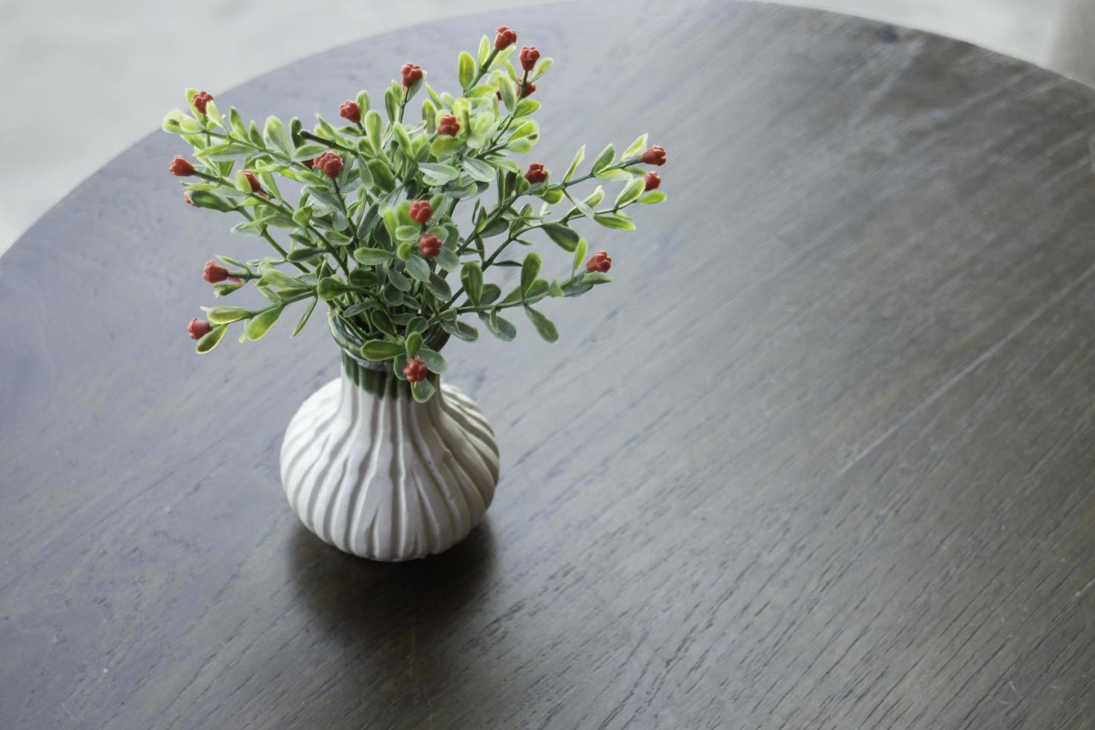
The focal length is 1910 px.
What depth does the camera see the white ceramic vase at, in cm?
~79.5 cm
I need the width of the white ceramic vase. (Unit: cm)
~9.1 cm
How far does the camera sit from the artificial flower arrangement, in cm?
~69.0 cm
